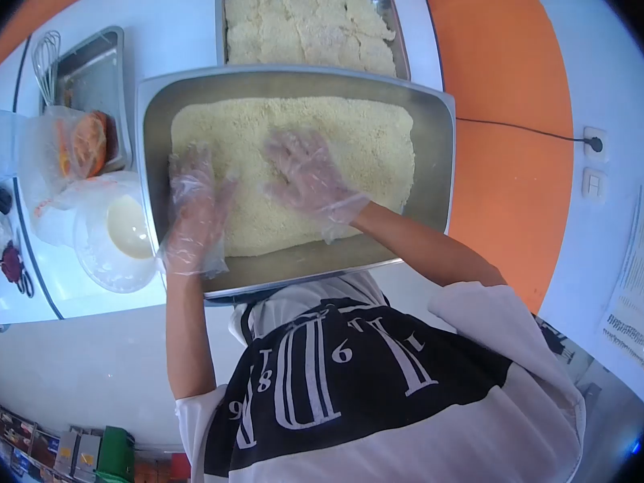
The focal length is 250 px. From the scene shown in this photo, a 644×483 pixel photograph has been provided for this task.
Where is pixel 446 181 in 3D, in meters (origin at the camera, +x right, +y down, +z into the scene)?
(0.246, -0.117, 0.432)

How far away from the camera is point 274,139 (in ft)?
1.311

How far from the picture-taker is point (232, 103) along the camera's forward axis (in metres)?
0.362

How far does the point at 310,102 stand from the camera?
406mm

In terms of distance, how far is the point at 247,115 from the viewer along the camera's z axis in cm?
37.6

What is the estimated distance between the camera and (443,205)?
17.75 inches

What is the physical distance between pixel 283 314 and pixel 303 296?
0.052 meters

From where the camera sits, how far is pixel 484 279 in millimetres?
287

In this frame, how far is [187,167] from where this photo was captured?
0.317 meters

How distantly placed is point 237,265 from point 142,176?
21.3cm

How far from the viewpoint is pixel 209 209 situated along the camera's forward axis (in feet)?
0.998

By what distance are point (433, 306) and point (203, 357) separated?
314 mm

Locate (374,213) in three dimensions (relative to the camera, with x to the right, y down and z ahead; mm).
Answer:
(81, -43, 373)

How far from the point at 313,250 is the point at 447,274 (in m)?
0.234

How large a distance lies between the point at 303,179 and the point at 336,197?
0.063 meters

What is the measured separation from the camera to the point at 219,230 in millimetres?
314

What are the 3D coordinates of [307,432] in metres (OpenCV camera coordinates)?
(-0.012, 0.175, 0.176)

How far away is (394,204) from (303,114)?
0.280 meters
